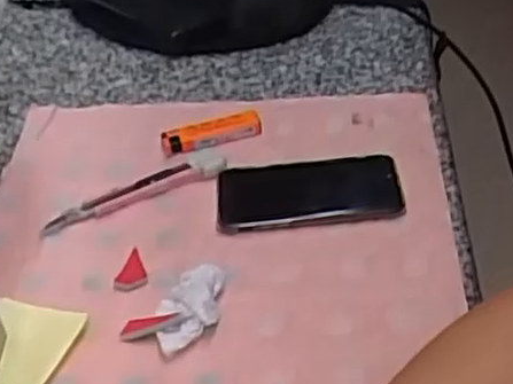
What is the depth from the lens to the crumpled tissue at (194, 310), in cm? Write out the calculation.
Edges: (221, 269), (160, 352)
Physical size across the view ≈ 6.6 cm
Size in pixels = √((221 − 160)² + (352 − 269)²) = 103 px
Focal length ≈ 820 px
Depth = focal length × physical size / size in pixels = 820 × 6.6 / 103 = 52.5 cm
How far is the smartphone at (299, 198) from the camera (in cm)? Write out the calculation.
Edges: (217, 202), (401, 185)
Physical size across the view ≈ 13.9 cm
Size in pixels = √((401 − 217)² + (202 − 185)²) = 185 px
Depth = focal length × physical size / size in pixels = 820 × 13.9 / 185 = 61.6 cm
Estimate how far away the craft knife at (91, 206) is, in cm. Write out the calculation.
Edges: (47, 222), (226, 160)
Physical size across the view ≈ 14.5 cm
Size in pixels = √((226 − 47)² + (222 − 160)²) = 189 px
Depth = focal length × physical size / size in pixels = 820 × 14.5 / 189 = 62.9 cm
